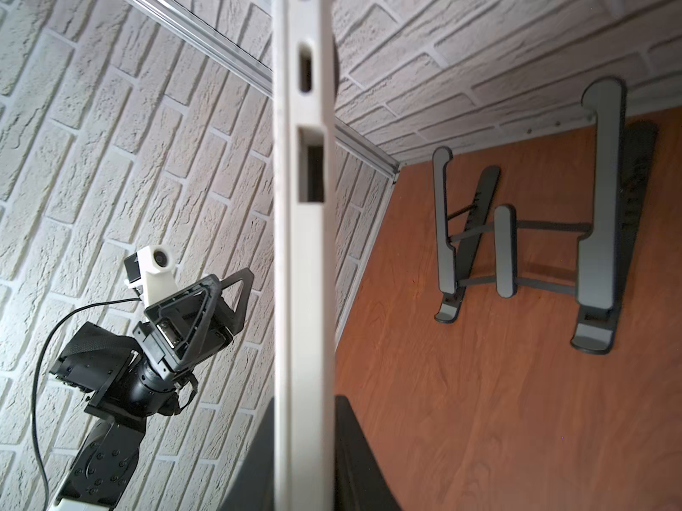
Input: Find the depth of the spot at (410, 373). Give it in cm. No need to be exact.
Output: That's 52 cm.
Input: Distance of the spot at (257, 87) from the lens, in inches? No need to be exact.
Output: About 25 in.
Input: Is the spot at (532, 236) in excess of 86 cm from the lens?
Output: No
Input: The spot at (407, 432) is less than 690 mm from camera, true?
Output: Yes
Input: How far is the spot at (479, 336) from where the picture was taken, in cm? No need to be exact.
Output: Roughly 44 cm.
